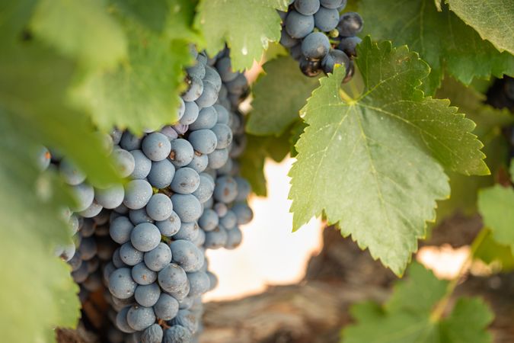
Question: Which is further off, the dark blue grape @ (122, 283) or the grape stem @ (458, 277)?
Answer: The grape stem sits farther back.

Question: If you stretched a string from the single grape @ (186, 255) straight to the grape stem @ (458, 277), how long would it be (cm)? Roughly is fine.
Answer: I'd say 21 cm.

Question: Report the depth value at the single grape @ (186, 255). I need it in cm. Roughly is fine.
Answer: The depth is 37 cm.

Question: What is the distance between the camera and the grape leaf @ (381, 155) (cm)? Roughly is fine.
Answer: Close to 40 cm.

Question: Range to pixel (17, 140) (cm)? Roughly is fine.
Answer: 29 cm or so.

